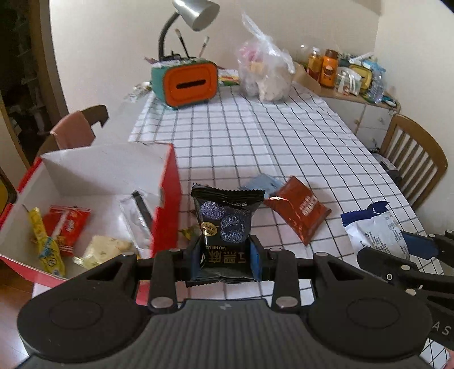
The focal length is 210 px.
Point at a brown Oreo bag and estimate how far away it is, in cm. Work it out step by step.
Position in the image: (300, 211)
Opposite edges: (286, 222), (314, 194)
Apparent size = sqrt((314 - 286)^2 + (222 - 194)^2) = 40 px
Real size: about 6.4 cm
Distance = focal length * real size / apparent size = 210 * 6.4 / 40 = 33.6 cm
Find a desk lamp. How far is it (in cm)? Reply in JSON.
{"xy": [198, 12], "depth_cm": 52.3}
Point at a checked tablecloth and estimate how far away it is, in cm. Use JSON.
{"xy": [255, 141], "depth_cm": 50.7}
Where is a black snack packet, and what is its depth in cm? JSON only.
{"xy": [225, 218], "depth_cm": 13.9}
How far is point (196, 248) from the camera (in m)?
0.12
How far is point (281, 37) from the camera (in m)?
0.84
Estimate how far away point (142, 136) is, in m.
0.51
